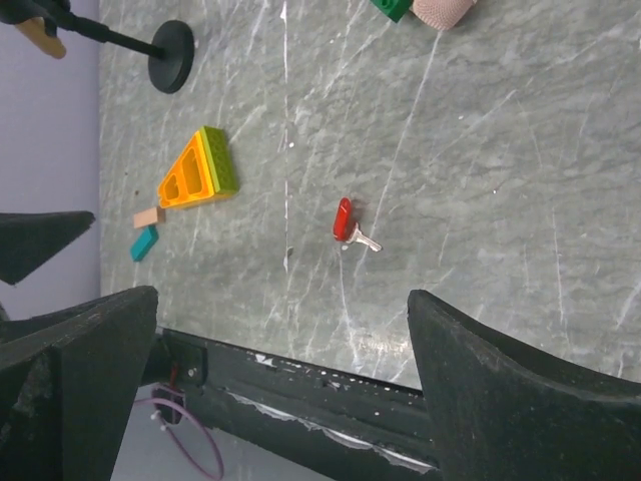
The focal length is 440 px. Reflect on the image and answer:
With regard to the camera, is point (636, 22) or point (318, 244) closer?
point (636, 22)

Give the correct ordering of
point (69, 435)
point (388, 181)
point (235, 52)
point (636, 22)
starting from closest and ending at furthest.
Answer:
point (69, 435) < point (636, 22) < point (388, 181) < point (235, 52)

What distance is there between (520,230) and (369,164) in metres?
0.160

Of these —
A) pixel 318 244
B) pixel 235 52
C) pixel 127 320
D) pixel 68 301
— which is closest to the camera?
pixel 127 320

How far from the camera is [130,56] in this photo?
2.474 ft

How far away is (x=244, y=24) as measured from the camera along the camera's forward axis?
56.8cm

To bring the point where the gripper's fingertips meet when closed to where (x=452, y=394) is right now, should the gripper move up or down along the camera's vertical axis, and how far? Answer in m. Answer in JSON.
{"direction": "down", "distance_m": 0.019}

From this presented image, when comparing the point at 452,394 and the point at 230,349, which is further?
the point at 230,349

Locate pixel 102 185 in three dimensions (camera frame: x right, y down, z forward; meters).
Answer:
(-0.428, -0.107, 0.828)

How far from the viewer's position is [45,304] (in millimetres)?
800

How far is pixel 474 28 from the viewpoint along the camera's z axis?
1.257 ft

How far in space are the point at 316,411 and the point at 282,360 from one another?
2.89 inches

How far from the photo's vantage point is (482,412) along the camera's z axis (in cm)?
8.9

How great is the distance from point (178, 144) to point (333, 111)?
0.298 metres

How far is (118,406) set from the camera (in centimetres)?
11.5

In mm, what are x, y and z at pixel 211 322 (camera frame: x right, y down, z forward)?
(-157, 117, 618)

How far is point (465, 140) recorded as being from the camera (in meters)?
0.390

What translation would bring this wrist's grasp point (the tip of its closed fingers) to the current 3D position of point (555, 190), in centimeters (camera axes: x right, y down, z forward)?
(19.7, -5.7, 19.8)

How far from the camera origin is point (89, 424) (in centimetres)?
9.8

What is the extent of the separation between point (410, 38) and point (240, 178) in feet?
0.887

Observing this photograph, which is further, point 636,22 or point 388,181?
point 388,181

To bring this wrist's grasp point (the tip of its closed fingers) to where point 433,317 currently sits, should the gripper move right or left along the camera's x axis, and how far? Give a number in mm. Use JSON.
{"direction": "right", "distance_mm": 45}

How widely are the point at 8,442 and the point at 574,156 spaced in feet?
1.237

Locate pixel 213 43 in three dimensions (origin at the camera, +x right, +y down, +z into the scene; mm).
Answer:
(-152, -281, 609)

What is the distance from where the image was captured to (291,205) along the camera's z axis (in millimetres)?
518

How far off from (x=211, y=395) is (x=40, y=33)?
54.5 cm

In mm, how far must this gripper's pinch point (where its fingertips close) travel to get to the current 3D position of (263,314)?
412
